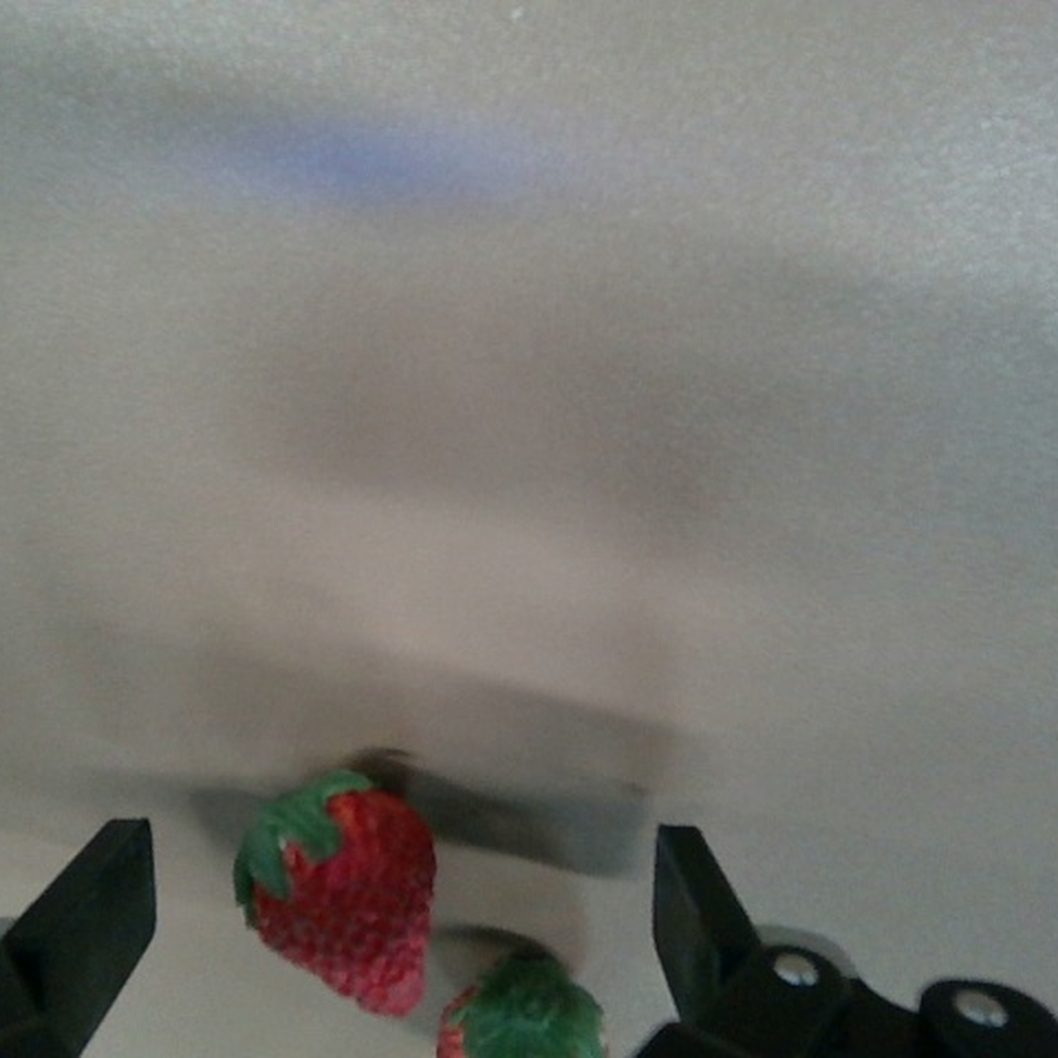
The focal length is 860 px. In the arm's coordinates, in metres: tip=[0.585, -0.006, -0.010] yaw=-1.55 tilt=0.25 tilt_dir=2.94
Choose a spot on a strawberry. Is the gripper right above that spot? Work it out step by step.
Strawberry: pixel (333, 871)
Spot straight below the gripper: (412, 842)
Gap right in the picture ≈ -0.009 m
Gap up in the picture ≈ 0.019 m, after correcting for the viewing angle (in raw pixels, the point is below the landing spot)
Picture right, in the arm's axes = (cos(yaw), sin(yaw)) = (cos(-1.55), sin(-1.55)) = (0.021, -1.000)
Picture up, in the arm's axes = (-sin(yaw), cos(yaw)) = (1.000, 0.021)
Move = gap right × picture right + gap up × picture up = -0.009 × (0.021, -1.000) + 0.019 × (1.000, 0.021) = (0.019, 0.009) m
Target = tip + move = (0.585, -0.006) + (0.019, 0.009) = (0.604, 0.003) m
Length of the move = √(0.019² + 0.009²) = 0.021 m
Lined up (within 0.02 m)? 0.021 ≥ 0.02, so no
